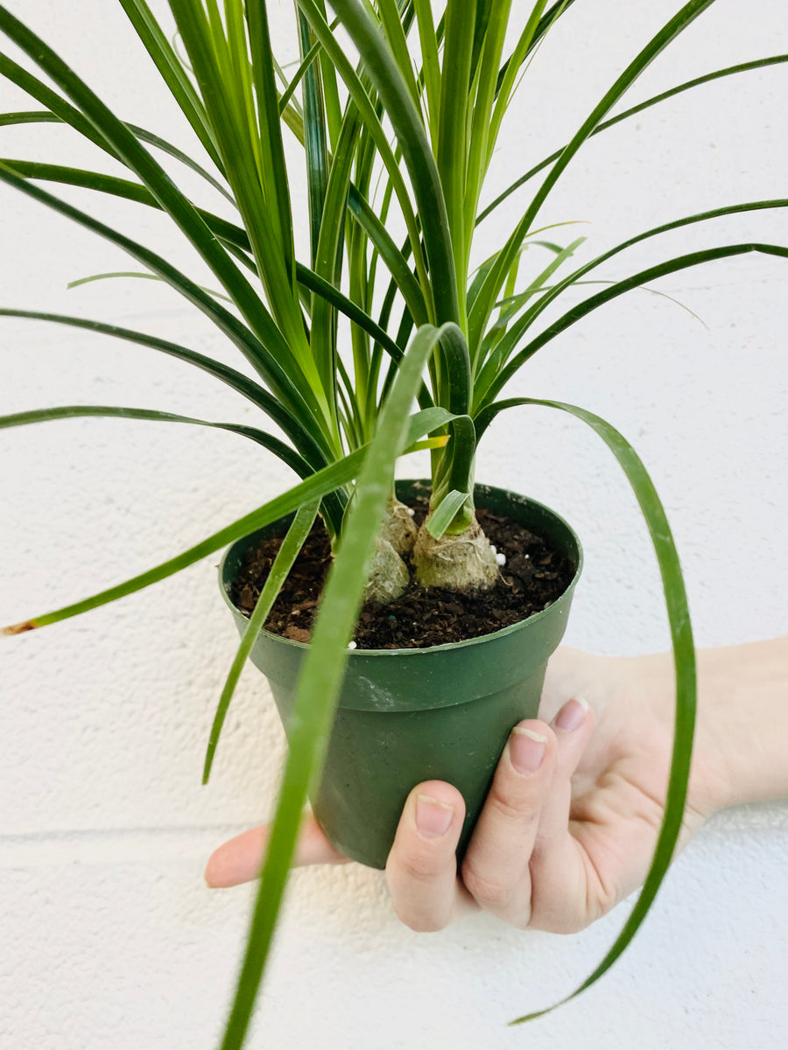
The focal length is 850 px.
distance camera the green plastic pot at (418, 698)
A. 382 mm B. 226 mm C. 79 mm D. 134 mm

B.

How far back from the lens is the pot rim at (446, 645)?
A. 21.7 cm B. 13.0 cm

A.

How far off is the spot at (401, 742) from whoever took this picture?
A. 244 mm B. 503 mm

A.

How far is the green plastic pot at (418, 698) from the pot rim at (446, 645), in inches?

0.8 in.

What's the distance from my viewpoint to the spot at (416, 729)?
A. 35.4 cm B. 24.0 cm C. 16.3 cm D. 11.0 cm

B.

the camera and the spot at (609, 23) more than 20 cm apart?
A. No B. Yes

B.

